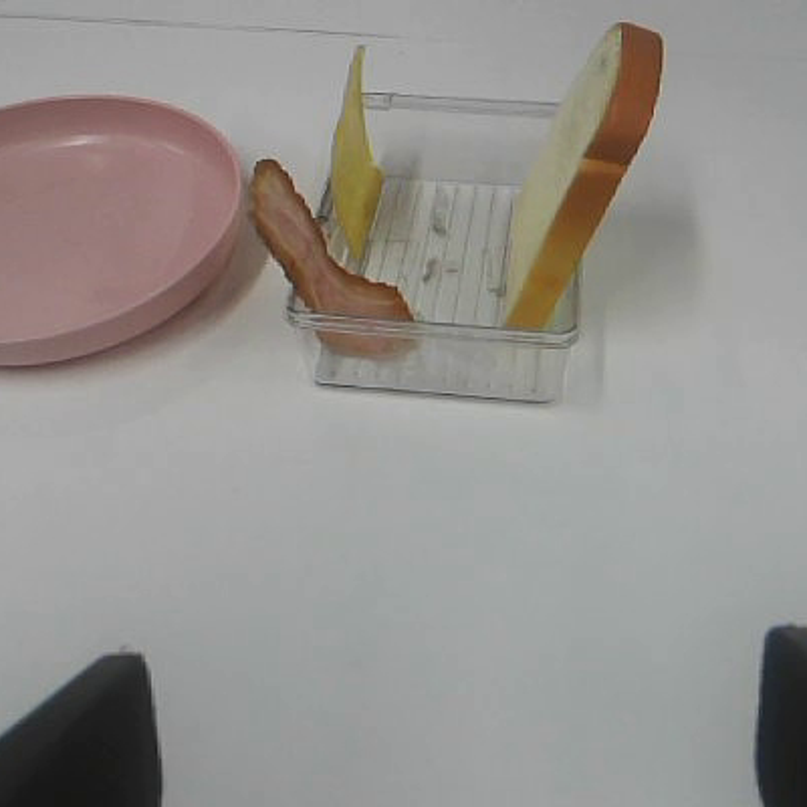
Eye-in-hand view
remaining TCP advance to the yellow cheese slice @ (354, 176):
447 mm
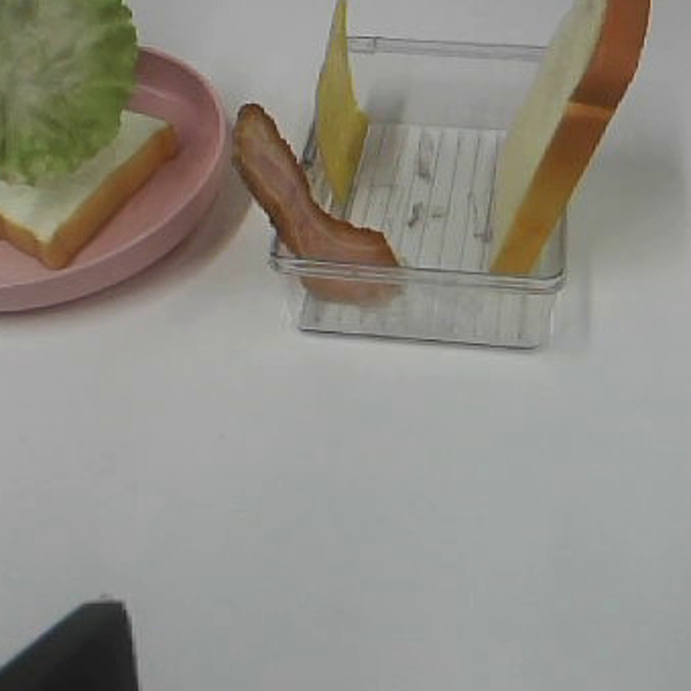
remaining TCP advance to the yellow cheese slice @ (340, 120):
447 mm
